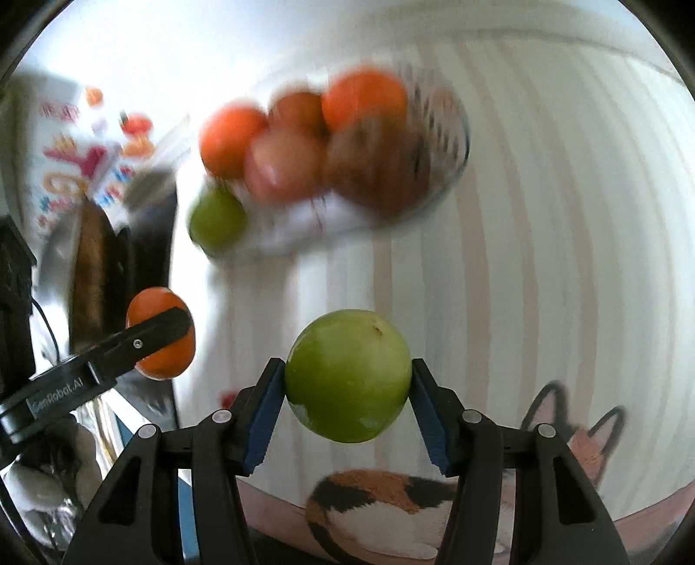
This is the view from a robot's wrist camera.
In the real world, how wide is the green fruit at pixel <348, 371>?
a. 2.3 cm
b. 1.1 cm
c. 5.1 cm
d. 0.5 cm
c.
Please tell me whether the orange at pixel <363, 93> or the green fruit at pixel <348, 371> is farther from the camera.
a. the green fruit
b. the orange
b.
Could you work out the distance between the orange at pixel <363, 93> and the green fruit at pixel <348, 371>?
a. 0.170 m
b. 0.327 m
a.
